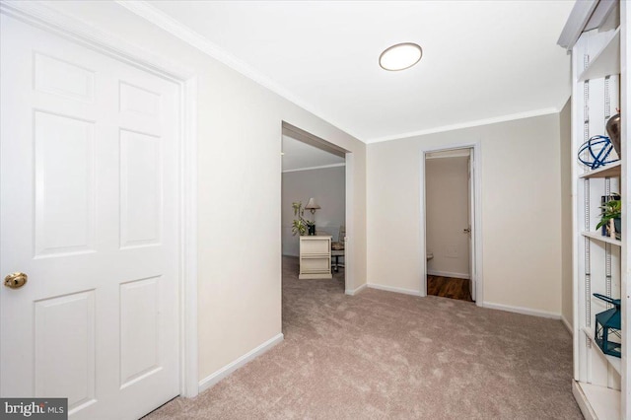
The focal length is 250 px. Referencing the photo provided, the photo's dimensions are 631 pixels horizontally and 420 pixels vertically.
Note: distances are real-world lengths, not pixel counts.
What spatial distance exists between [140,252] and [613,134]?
8.49ft

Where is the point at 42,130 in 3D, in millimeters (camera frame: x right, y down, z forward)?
(-1251, -364, 1170)

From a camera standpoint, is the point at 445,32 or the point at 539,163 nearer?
the point at 445,32

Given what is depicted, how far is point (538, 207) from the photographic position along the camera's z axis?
2990 mm

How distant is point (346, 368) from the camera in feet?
6.45

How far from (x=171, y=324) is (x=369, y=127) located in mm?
3192

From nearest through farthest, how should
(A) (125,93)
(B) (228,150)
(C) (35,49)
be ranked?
(C) (35,49) < (A) (125,93) < (B) (228,150)

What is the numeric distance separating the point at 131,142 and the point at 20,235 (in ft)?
2.14

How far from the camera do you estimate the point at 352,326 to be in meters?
2.70

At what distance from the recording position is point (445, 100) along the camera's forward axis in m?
2.69

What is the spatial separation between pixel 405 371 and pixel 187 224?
6.27 ft

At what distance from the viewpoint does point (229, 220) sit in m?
1.92

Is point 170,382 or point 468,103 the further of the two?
point 468,103

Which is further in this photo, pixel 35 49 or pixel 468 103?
pixel 468 103

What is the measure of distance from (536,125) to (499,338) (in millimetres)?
2439

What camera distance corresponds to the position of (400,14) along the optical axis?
4.96 ft

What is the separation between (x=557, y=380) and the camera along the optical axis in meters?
1.82

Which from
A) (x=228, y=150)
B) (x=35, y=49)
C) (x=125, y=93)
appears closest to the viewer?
(x=35, y=49)

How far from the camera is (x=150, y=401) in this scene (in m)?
1.53

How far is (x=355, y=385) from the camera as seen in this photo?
5.80 feet

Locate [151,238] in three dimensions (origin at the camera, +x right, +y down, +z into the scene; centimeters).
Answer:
(-100, 17, 156)

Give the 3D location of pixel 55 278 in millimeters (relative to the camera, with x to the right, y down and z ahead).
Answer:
(-1231, 325, 1208)

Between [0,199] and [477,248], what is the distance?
4.14 metres
